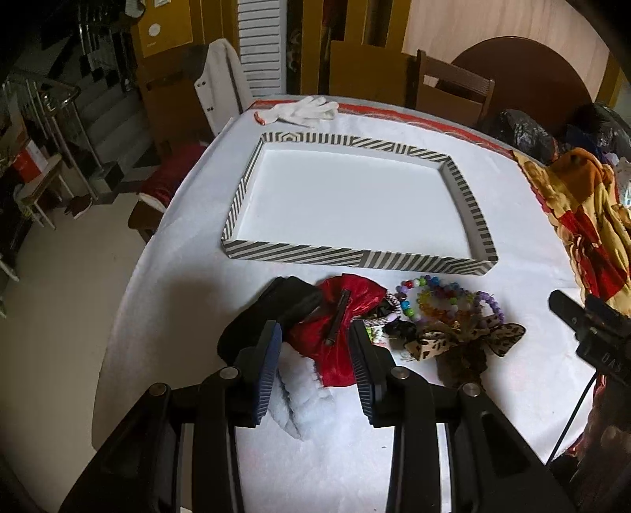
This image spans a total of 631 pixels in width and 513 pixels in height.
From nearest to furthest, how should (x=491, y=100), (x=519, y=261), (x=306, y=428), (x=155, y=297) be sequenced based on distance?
(x=306, y=428) < (x=155, y=297) < (x=519, y=261) < (x=491, y=100)

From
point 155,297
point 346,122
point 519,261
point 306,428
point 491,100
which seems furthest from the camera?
point 491,100

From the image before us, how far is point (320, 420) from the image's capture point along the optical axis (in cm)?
15.9

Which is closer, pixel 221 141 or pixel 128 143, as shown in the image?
pixel 221 141

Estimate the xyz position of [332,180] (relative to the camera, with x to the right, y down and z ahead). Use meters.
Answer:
(0.024, -0.123, 0.341)

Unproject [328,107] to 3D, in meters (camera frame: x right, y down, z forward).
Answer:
(0.029, -0.367, 0.480)

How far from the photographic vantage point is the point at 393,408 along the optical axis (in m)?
0.066

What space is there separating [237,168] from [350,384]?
34.2 cm

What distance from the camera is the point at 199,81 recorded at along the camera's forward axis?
26.58 inches

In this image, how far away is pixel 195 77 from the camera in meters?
0.660

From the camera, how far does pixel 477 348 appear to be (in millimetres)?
208

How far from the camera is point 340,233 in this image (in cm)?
29.1

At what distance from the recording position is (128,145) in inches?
59.04

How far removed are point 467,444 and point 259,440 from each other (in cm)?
19.2

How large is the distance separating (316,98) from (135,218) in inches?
30.73

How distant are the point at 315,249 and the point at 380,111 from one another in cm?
48.7

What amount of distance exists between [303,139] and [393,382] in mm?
382

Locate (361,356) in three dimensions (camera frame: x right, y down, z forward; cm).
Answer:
(1.8, 3.6, 9.0)

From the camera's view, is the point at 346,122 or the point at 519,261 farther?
the point at 346,122

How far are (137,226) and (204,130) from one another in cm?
49.6

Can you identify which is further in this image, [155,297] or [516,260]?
[516,260]

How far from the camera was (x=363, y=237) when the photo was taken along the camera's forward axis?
0.291 m

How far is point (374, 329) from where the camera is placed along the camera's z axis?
0.219 metres
